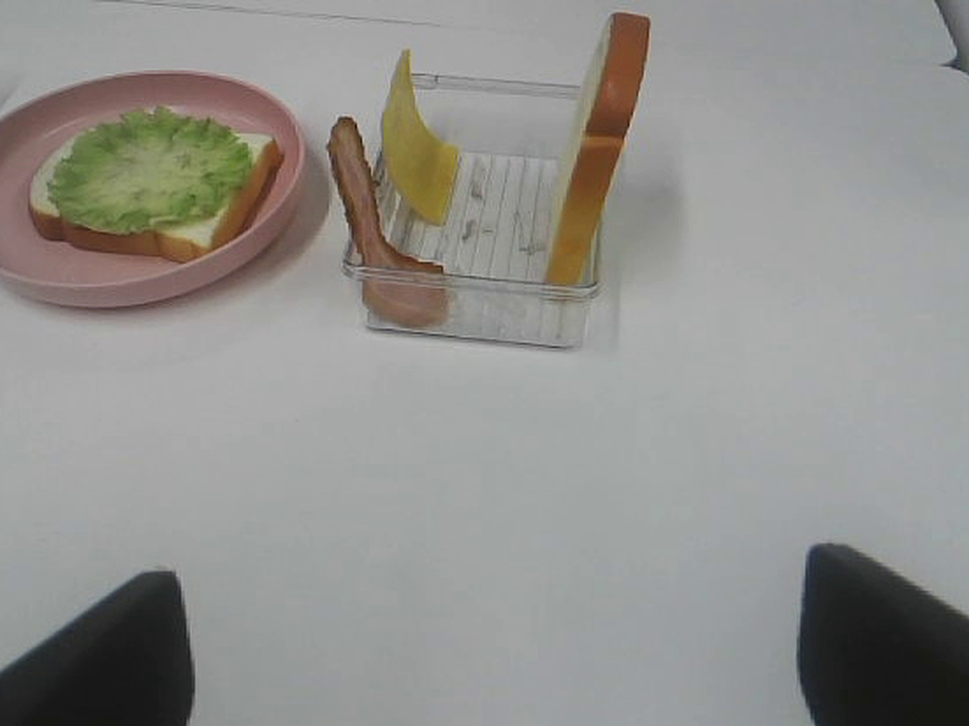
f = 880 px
Lining up with the upright bread at <597, 148> — what's the left/right and up/down move for the gripper? [m] Return JSON. Positive means right and down.
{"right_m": 0.062, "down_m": -0.030}
how far left or right do the fingers have to go to be in line with the bacon at <368, 231>
[m] Return JSON. Positive means right.
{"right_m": -0.052}
Tell me how much farther the gripper must advance to line up with the bacon at <368, 231>. [m] Return JSON.
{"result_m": 0.354}
